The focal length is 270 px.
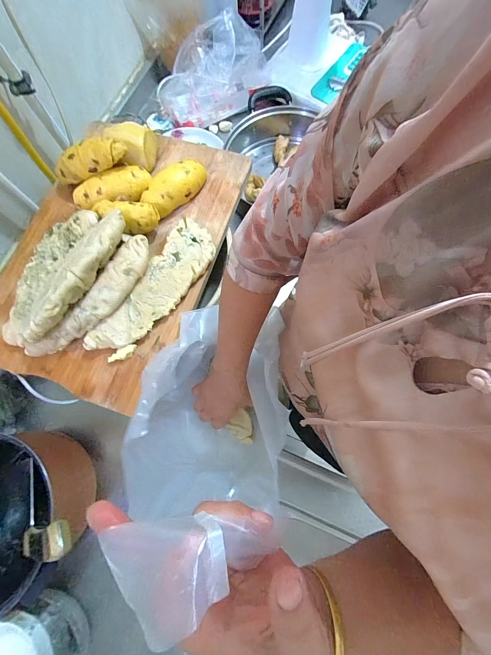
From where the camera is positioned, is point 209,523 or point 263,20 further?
point 263,20

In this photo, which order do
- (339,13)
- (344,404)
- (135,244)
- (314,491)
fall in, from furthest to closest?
(339,13)
(314,491)
(135,244)
(344,404)

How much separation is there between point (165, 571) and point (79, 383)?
0.323 m

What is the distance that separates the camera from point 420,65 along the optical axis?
13.7cm

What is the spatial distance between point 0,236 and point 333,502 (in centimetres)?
81.6

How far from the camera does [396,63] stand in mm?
143

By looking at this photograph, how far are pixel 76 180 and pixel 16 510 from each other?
0.577 m

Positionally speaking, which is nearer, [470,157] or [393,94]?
[470,157]

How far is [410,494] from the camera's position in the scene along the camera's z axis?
161 mm

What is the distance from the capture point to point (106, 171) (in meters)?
0.426

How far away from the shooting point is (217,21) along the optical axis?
1.927 ft

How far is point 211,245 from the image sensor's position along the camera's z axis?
41.3cm

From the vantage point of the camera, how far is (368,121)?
0.155 meters

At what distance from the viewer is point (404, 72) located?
0.469ft

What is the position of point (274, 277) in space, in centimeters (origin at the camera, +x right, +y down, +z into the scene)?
(3.3, -5.7, 30.8)

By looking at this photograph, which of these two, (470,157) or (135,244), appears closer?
(470,157)

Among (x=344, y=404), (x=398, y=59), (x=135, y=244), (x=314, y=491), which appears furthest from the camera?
(x=314, y=491)

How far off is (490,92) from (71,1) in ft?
2.881

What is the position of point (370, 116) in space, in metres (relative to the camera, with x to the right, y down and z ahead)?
(0.072, -0.120, 0.154)

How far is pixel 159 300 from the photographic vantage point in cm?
39.1

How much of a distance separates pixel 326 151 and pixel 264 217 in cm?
8.8

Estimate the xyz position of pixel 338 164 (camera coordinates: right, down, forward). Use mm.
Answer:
(64, -112, 186)

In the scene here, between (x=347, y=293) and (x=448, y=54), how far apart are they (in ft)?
0.407
